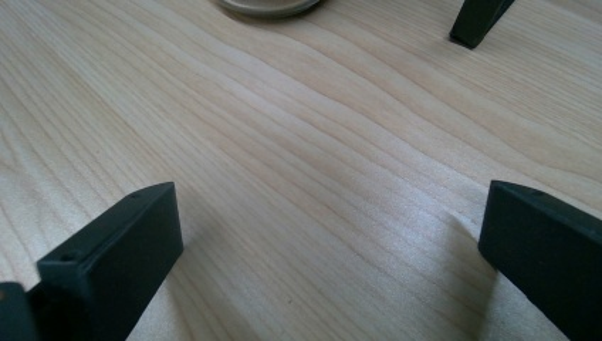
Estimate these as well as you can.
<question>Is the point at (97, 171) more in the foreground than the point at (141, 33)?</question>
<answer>yes</answer>
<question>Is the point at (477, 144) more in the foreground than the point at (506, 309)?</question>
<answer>no</answer>
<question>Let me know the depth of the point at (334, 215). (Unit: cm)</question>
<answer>10.2 centimetres</answer>
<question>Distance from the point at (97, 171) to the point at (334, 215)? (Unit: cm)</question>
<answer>8.4 centimetres</answer>
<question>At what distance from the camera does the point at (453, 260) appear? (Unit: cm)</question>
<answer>9.5 centimetres</answer>
